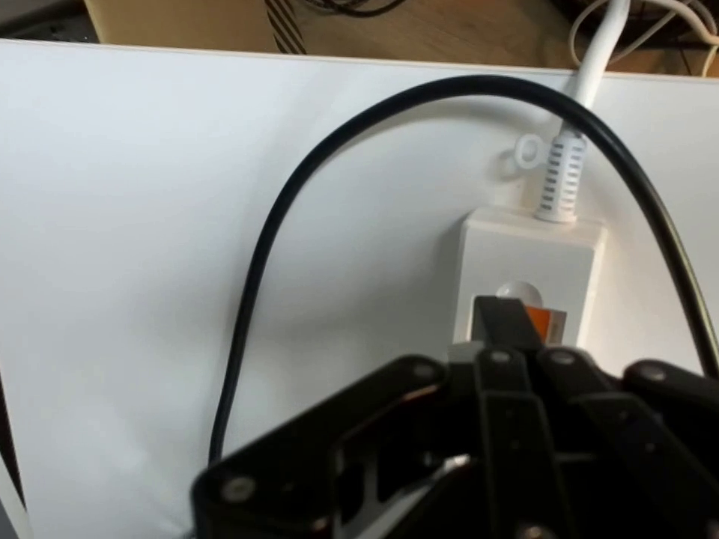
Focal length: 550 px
how much further is the spot at (x=422, y=54) than the white adapter seen at (x=530, y=251) from the cam
(Unit: mm) Roughly is fine.
721
Please identify which of the spot at (x=450, y=222) and the spot at (x=52, y=80) is nearest the camera.
spot at (x=450, y=222)
For the spot at (x=640, y=39) and the spot at (x=625, y=237), which is farther from the camera?
spot at (x=640, y=39)
Using depth, how far is the white adapter seen at (x=530, y=251) from the spot at (x=326, y=272)? (Unit: mm) Roughly is fine.
108
Say the depth of the spot at (x=688, y=208). (Unit: mm) Roughly is fine.
191
Let me know the depth of the spot at (x=326, y=272). (Unit: mm) Roughly is fine.
266
If I drew a straight line from the spot at (x=450, y=222) to the spot at (x=52, y=80), how long would it be? (Unit: mm) Roughly is fine.
229
Next, the distance between the spot at (x=625, y=237) and the spot at (x=688, y=208). (Unit: mm) Roughly is fine.
23
